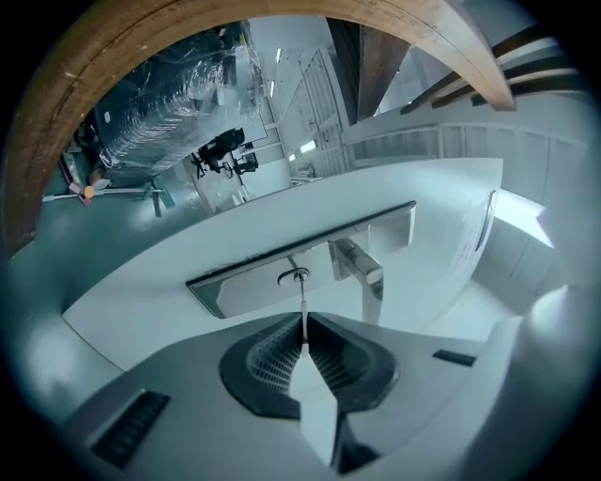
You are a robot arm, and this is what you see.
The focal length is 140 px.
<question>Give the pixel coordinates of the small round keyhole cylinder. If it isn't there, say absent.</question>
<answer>(295, 276)</answer>
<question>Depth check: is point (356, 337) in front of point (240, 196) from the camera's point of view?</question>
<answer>yes</answer>
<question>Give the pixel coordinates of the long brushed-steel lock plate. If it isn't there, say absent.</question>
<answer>(235, 293)</answer>
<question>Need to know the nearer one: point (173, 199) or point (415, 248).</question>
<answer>point (415, 248)</answer>
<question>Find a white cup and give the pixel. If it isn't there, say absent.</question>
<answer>absent</answer>
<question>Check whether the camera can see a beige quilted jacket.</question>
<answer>no</answer>
